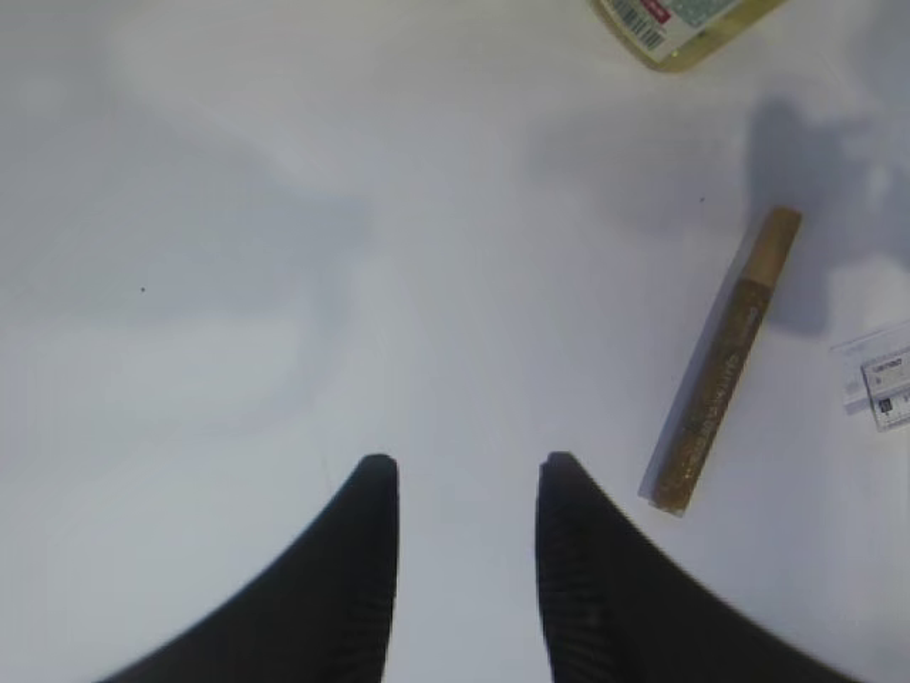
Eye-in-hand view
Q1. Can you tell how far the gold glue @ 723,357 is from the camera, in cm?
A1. Depth: 28.0 cm.

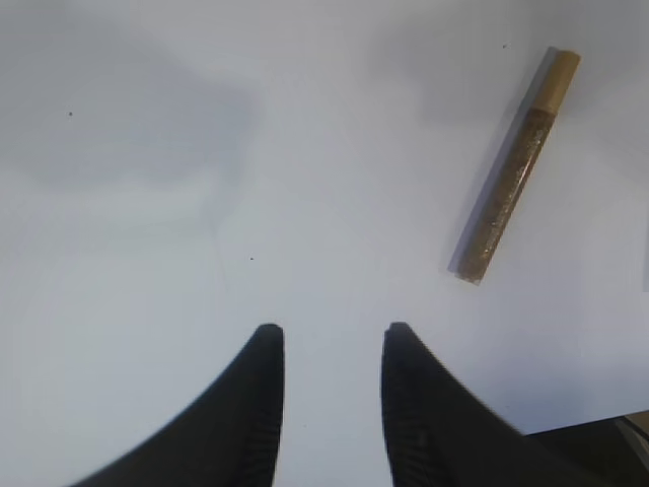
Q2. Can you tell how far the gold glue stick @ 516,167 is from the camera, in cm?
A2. Depth: 26.6 cm.

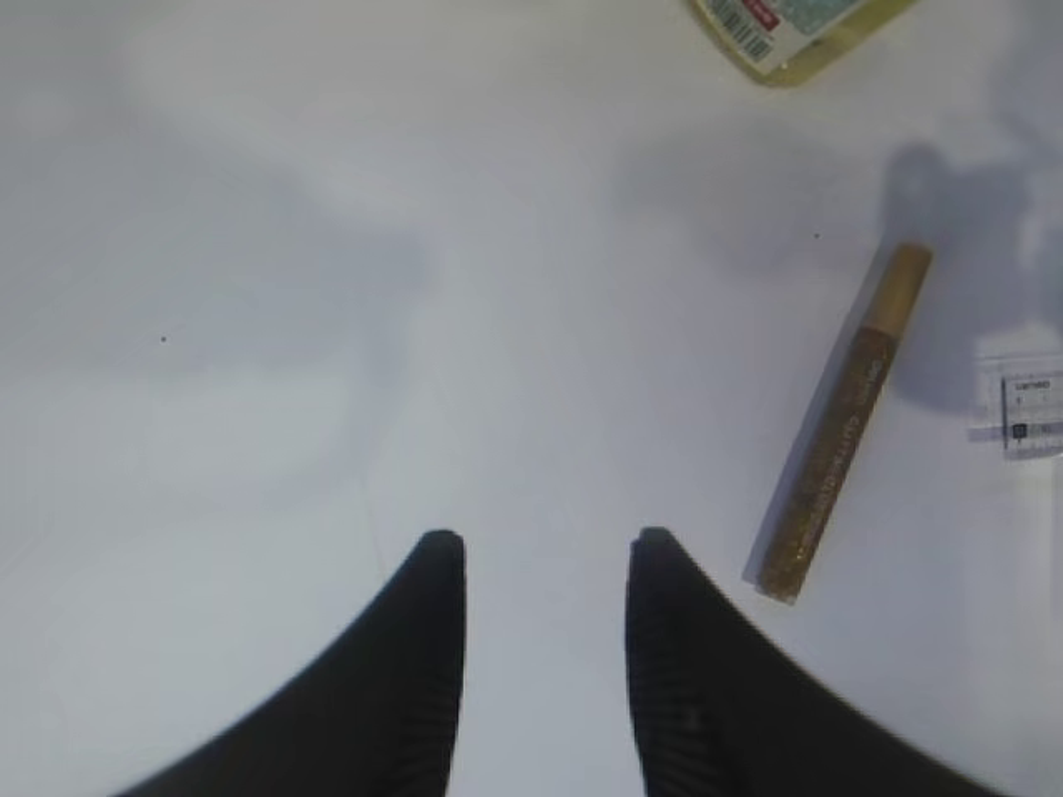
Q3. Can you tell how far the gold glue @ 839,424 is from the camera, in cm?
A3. Depth: 28.0 cm.

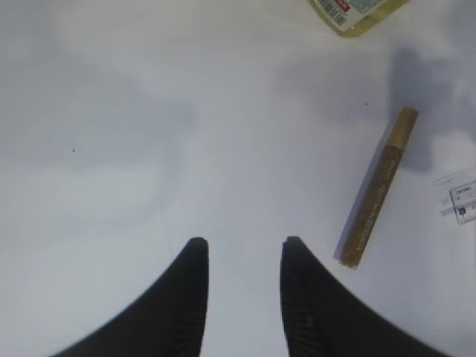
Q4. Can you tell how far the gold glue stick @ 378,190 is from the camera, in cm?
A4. Depth: 27.9 cm.

